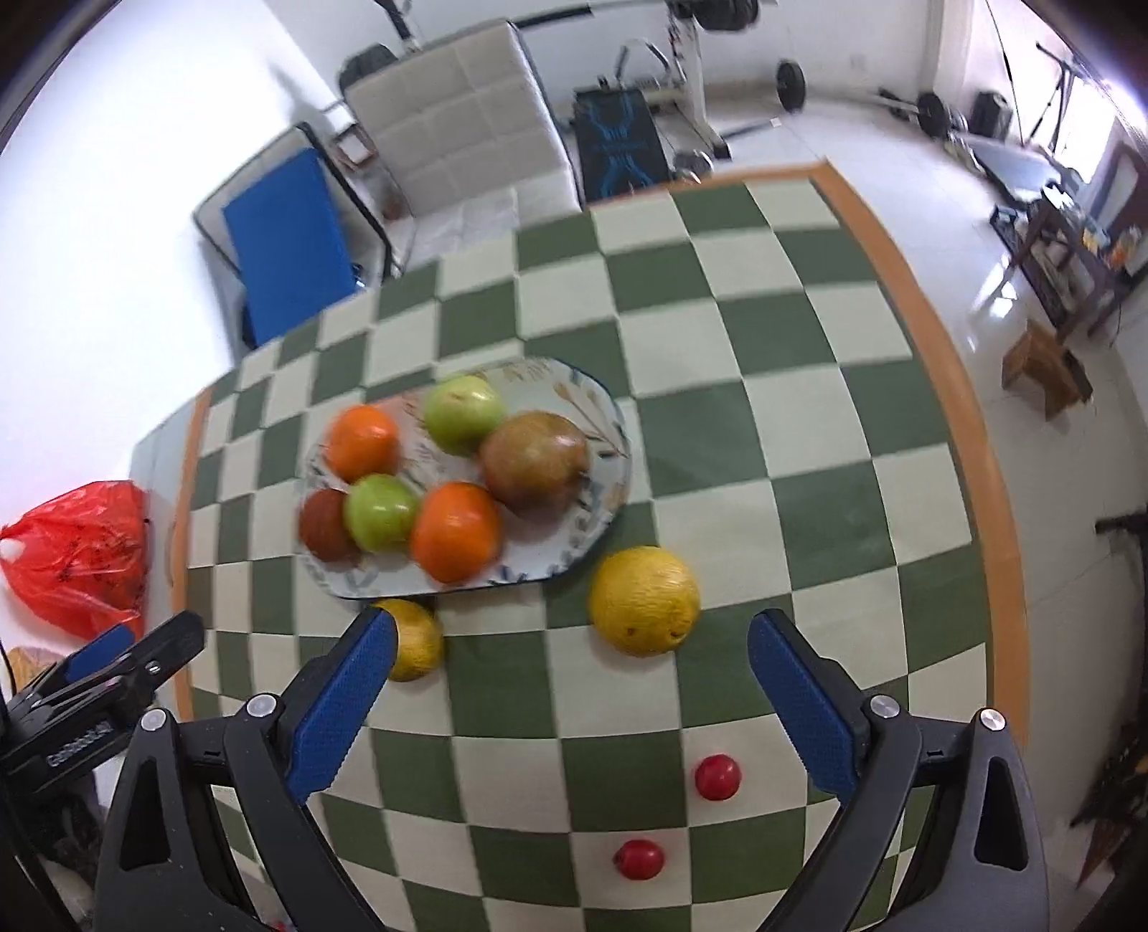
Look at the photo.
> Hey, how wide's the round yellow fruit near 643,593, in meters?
0.058 m
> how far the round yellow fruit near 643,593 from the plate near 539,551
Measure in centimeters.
8.6 cm
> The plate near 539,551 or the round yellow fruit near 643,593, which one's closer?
the round yellow fruit
